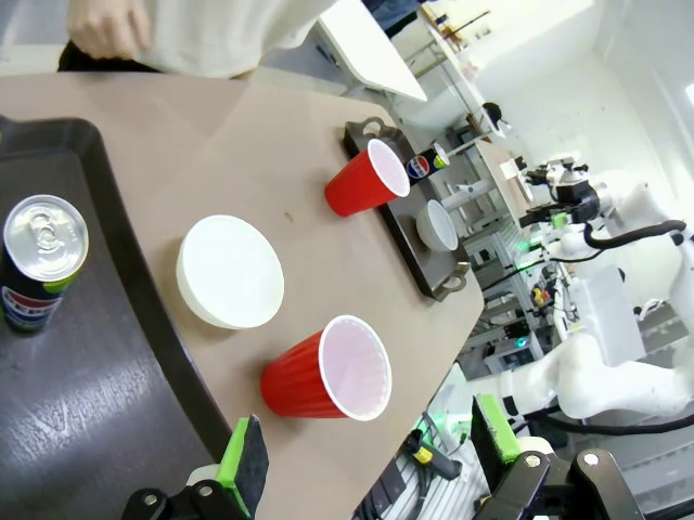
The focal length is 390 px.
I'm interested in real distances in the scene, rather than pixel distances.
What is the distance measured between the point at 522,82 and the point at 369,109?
3.653 m

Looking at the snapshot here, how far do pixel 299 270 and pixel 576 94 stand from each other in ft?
14.336

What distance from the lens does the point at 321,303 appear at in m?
0.501

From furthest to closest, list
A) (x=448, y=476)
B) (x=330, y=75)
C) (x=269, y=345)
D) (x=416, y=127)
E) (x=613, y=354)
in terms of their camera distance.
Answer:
1. (x=416, y=127)
2. (x=330, y=75)
3. (x=613, y=354)
4. (x=448, y=476)
5. (x=269, y=345)

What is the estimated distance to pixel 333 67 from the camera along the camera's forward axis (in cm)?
297.5

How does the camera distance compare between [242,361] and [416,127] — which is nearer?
[242,361]

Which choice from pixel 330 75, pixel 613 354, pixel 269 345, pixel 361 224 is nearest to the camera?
pixel 269 345

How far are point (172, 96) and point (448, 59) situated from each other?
324.2cm

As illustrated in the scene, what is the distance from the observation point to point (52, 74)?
0.300 metres

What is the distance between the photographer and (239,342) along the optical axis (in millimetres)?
384

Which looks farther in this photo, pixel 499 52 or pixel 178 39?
pixel 499 52

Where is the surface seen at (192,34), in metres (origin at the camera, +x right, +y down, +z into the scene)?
(-0.198, -0.298, 0.417)

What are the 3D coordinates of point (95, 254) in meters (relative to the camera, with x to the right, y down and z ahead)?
(-0.218, -0.010, 0.294)

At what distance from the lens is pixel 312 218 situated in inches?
21.93

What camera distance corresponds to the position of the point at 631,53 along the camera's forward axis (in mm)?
2874

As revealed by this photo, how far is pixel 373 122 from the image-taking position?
0.861m

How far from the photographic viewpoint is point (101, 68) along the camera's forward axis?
16.32 inches

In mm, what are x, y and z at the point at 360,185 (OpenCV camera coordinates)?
(20, -115, 556)

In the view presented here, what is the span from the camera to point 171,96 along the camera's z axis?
42.9 centimetres

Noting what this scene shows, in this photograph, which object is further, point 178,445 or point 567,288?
point 567,288

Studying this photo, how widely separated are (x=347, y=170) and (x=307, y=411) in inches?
13.98

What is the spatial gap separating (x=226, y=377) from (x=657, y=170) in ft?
14.984

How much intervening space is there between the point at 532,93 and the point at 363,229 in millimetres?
4117
